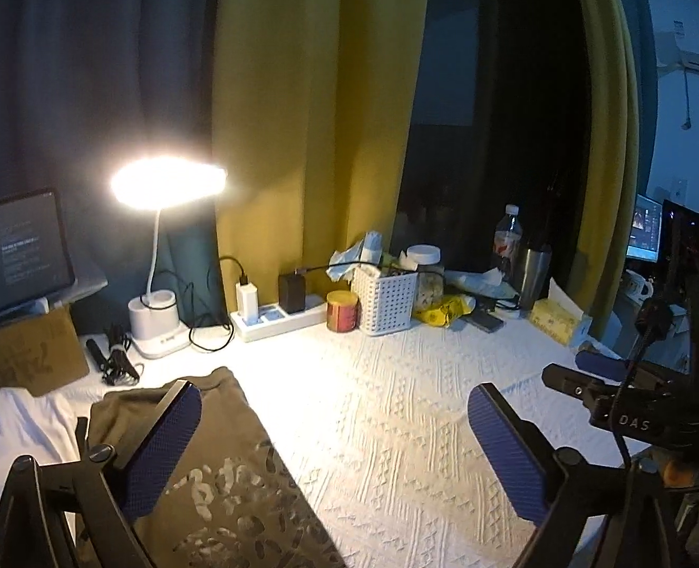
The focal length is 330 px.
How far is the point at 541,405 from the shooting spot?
41.4cm

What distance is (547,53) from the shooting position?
763mm

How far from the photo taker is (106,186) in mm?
361

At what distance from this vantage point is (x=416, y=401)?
1.414 ft

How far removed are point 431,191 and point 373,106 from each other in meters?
0.540

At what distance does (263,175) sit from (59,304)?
36.2 cm

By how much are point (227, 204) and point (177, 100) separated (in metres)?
0.189

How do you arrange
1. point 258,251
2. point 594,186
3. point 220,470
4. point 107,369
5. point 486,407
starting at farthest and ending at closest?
1. point 594,186
2. point 258,251
3. point 107,369
4. point 220,470
5. point 486,407

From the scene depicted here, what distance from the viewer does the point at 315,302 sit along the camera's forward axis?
626mm

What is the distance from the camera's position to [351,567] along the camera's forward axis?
8.12 inches

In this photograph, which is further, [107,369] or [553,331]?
[553,331]

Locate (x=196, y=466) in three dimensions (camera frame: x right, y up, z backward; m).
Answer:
(-0.162, -0.195, -0.280)

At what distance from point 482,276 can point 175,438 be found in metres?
0.684

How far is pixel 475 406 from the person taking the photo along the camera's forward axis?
10.1 centimetres

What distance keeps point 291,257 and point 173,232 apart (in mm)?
213

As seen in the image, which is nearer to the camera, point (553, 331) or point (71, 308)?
point (71, 308)

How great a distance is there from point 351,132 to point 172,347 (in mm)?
471

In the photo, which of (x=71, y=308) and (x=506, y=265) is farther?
(x=506, y=265)

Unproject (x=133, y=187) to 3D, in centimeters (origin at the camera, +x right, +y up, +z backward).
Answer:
(-23.3, 10.7, -28.5)

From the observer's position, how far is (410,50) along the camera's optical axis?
42.3 cm

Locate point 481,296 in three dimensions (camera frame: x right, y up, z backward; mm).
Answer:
(286, -25, -662)

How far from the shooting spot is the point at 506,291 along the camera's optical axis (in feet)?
2.196

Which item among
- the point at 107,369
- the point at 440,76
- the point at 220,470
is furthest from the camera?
the point at 440,76
